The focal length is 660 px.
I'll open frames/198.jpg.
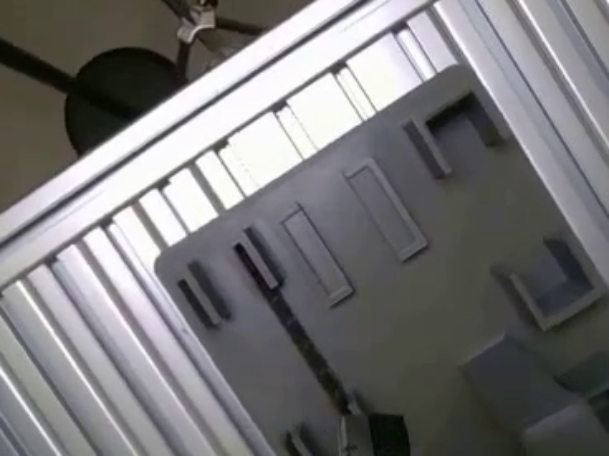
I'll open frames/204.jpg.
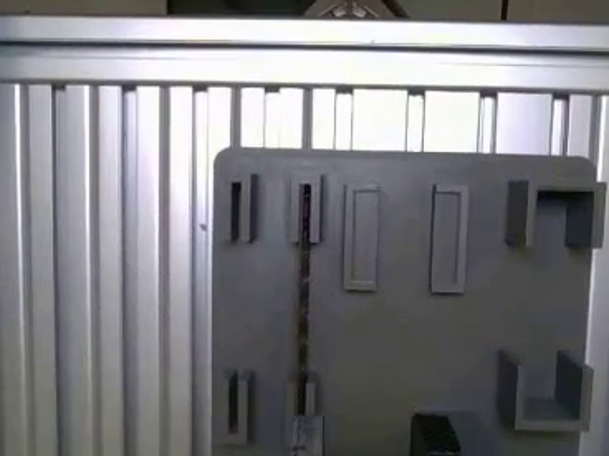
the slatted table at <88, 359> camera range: 0.376 meters.
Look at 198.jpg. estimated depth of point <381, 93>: 0.366 meters.
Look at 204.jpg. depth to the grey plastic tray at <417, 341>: 0.358 meters.
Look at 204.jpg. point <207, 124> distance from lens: 0.368 meters.
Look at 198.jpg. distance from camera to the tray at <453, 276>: 0.360 meters.
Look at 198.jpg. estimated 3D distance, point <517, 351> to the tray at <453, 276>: 0.054 meters.
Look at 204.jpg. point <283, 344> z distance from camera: 0.362 meters.
